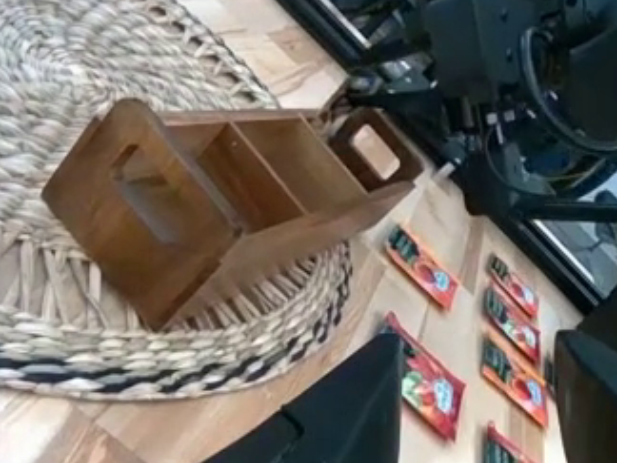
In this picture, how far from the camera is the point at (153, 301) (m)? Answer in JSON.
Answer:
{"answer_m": 0.275}
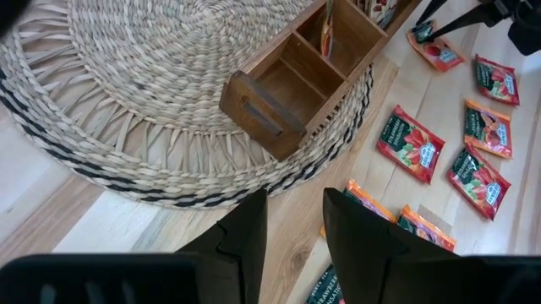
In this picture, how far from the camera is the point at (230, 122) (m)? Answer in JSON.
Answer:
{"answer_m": 0.255}
